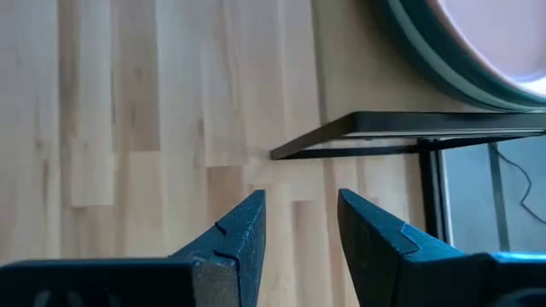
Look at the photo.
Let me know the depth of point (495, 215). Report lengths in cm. About 152.5 cm from the camera.
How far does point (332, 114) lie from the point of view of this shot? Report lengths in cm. Estimated at 17.3 cm.
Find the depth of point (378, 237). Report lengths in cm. I'd estimate 7.2 cm.
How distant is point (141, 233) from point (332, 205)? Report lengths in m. Around 0.207 m.
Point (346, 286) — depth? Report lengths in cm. Roughly 32.6 cm from the viewpoint.
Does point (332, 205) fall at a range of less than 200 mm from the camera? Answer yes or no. No
